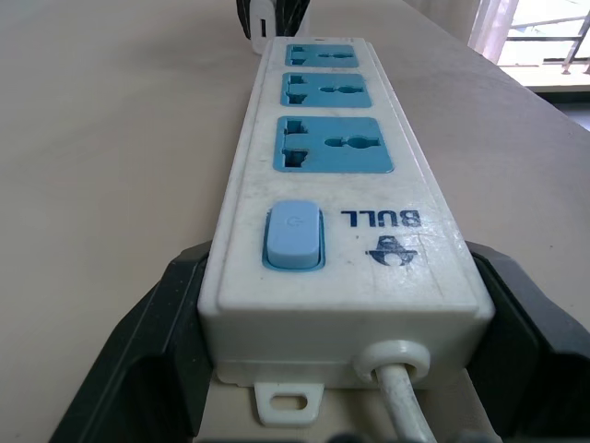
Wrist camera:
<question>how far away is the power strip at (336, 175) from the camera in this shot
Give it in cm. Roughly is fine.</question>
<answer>9</answer>
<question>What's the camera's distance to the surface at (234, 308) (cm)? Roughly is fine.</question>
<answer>7</answer>
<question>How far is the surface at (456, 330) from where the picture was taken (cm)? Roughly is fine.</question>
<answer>7</answer>
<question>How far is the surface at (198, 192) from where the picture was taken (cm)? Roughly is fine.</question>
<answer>14</answer>
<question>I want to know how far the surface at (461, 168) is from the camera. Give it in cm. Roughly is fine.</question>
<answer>15</answer>
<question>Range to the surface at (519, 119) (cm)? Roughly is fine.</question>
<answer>19</answer>
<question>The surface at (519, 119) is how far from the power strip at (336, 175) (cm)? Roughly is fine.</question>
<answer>15</answer>
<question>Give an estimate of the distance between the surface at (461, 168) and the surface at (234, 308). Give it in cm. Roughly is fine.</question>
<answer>13</answer>
